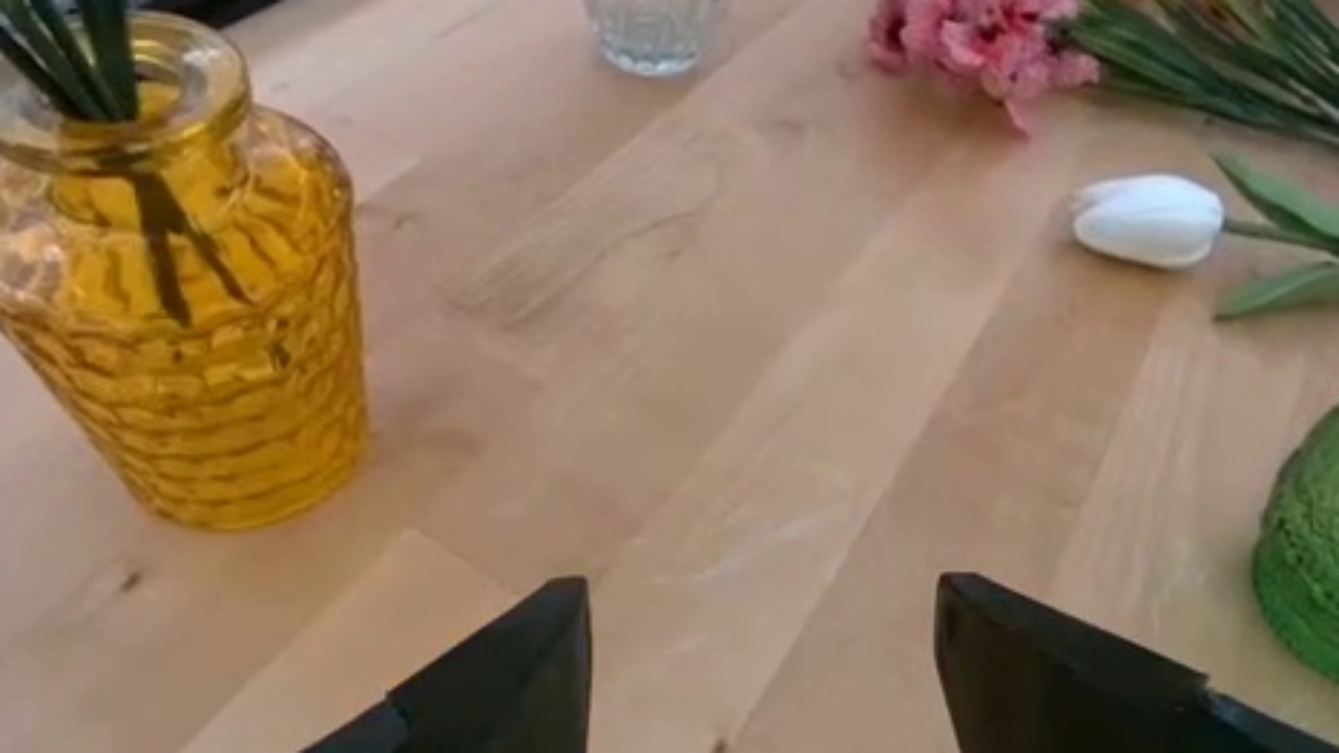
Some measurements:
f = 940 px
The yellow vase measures 0.070 m across.
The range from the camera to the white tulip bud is 0.306 m.
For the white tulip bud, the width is 0.029 m.
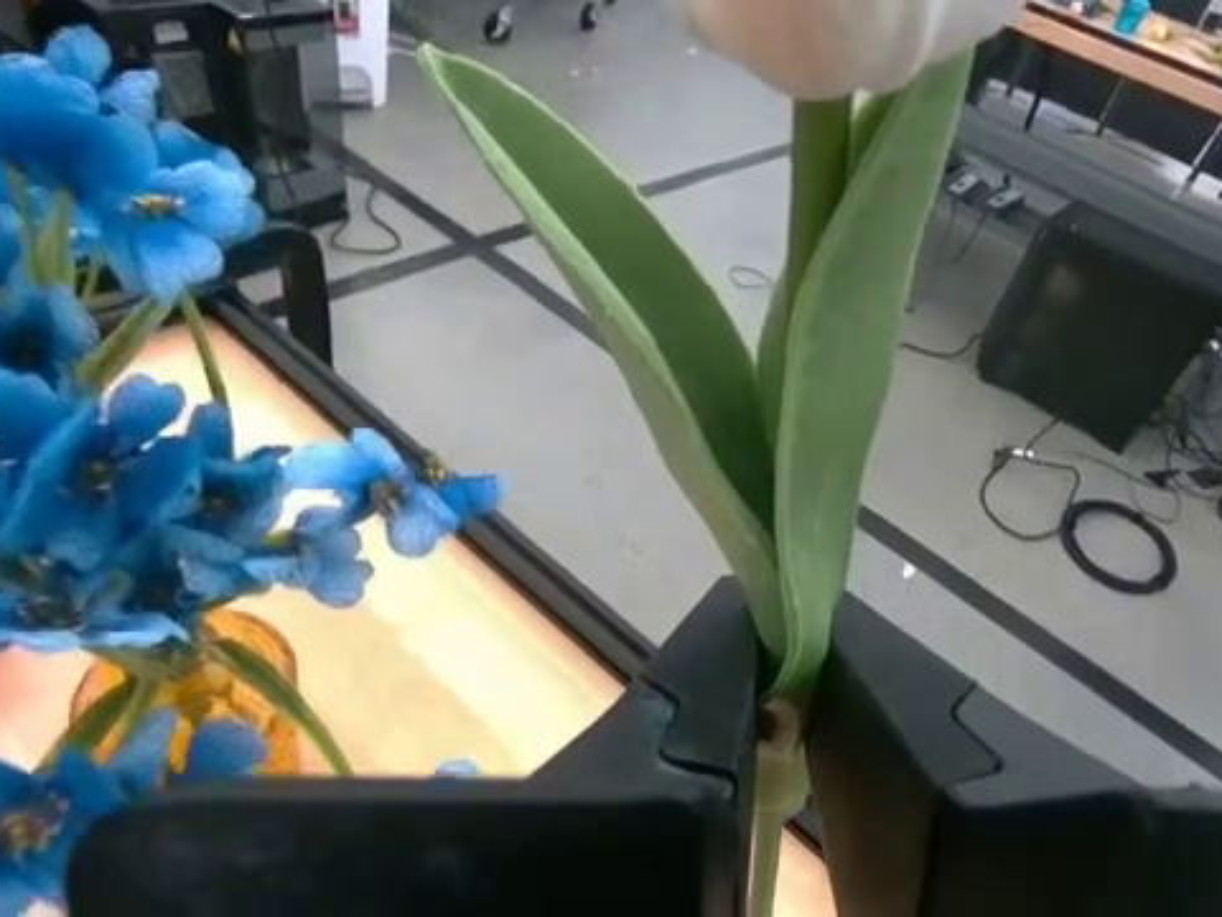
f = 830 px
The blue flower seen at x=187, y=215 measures 0.030 m across.
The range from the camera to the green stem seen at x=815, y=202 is 0.077 m.
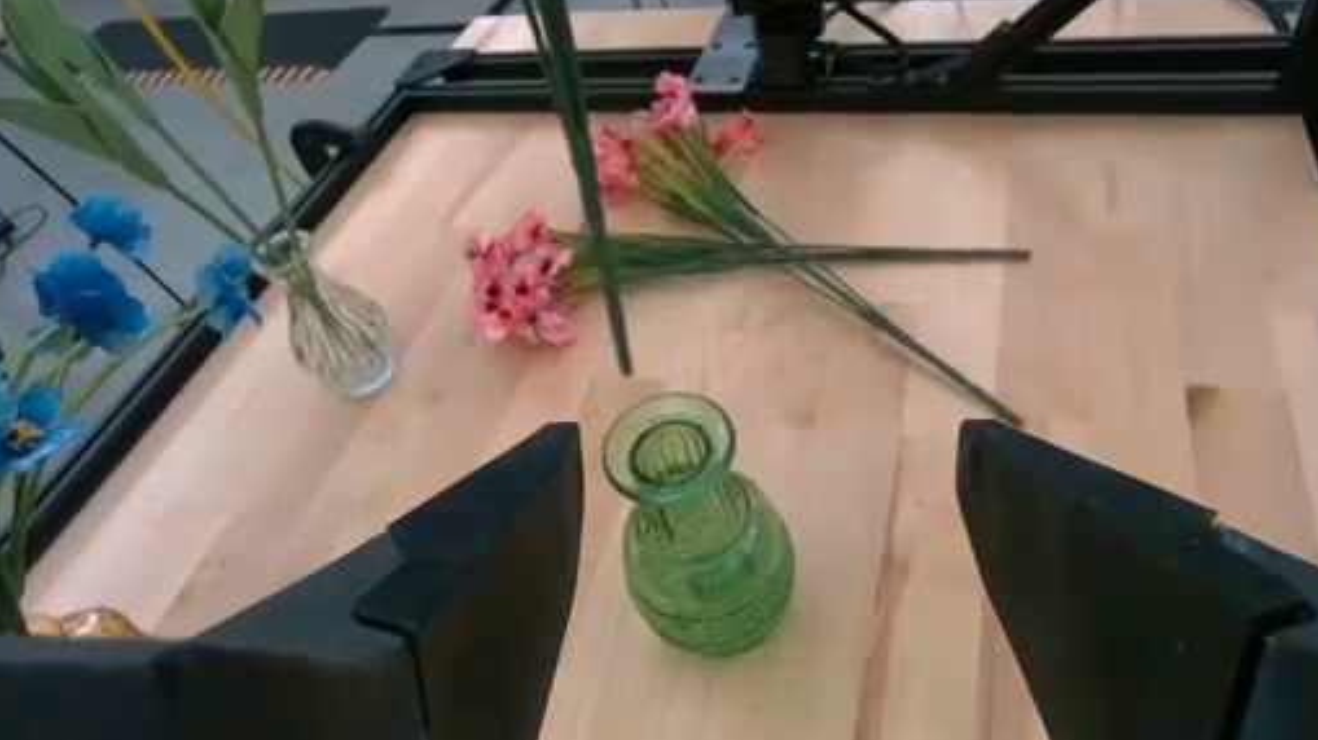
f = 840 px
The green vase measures 0.065 m across.
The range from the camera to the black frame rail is 0.661 m.
